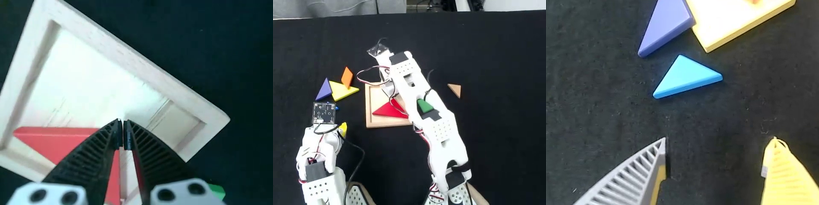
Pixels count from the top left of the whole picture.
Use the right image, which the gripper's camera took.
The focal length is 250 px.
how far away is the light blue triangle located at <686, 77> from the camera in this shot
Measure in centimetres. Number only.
17.1
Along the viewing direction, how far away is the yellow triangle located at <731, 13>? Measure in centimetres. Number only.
17.8
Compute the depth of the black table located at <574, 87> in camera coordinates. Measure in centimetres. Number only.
20.2
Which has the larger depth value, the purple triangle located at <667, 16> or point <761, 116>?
purple triangle located at <667, 16>
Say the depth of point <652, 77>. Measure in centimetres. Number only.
18.7
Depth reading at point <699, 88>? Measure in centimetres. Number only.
17.5
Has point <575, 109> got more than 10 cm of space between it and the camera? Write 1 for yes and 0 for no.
1
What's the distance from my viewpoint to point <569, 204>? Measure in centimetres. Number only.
17.1
